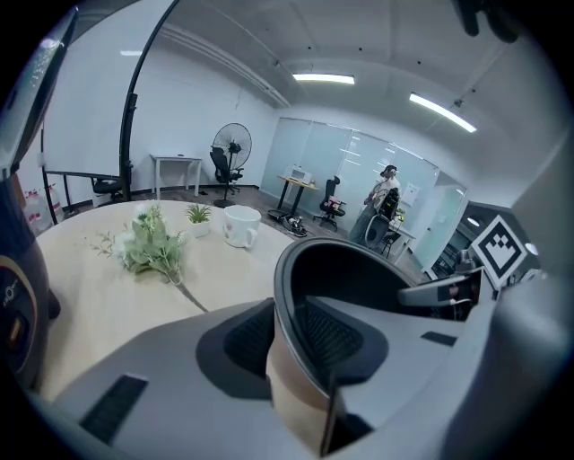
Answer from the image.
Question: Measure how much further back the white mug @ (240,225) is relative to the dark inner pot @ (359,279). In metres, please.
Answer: It's 0.14 metres farther away.

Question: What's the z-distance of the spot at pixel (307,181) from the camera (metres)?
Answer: Its depth is about 2.75 metres.

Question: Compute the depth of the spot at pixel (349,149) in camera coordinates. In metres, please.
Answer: The spot at pixel (349,149) sits about 2.71 metres away.

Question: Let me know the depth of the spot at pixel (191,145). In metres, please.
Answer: That's 2.07 metres.

